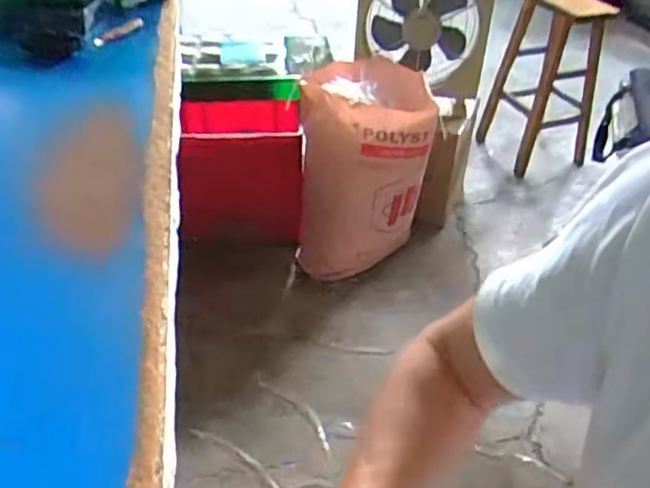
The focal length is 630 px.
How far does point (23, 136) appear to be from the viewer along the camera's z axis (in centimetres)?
125.2

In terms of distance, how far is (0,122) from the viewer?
1210 millimetres

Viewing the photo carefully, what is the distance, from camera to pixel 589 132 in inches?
81.10

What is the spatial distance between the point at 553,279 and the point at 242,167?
55.35 inches

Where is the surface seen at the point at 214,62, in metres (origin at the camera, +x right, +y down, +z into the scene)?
(-0.307, -0.505, 1.743)

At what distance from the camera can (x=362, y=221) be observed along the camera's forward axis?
1571mm

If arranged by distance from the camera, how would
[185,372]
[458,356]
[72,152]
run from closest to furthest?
[458,356] → [72,152] → [185,372]

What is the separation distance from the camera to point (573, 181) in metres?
2.021

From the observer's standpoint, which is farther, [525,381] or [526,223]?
[526,223]

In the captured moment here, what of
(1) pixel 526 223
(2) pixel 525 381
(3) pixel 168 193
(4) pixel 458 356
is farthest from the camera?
(1) pixel 526 223

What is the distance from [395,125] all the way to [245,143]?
44.4 cm

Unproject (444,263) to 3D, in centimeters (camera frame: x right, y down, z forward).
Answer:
(33.5, 5.4, 175.4)

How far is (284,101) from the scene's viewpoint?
5.576 feet

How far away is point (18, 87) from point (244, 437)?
2.620 feet

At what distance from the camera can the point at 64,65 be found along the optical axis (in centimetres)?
110.4

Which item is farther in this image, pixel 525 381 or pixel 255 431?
pixel 255 431

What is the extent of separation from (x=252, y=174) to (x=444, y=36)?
24.66 inches

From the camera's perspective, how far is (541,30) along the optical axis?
1943 millimetres

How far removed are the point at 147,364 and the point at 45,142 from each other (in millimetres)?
883

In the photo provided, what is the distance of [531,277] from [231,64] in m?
1.505

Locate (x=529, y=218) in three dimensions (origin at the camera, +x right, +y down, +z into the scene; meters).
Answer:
(0.627, -0.078, 1.930)

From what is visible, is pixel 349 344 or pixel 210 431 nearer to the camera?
pixel 210 431

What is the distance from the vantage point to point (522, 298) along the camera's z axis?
0.368 meters
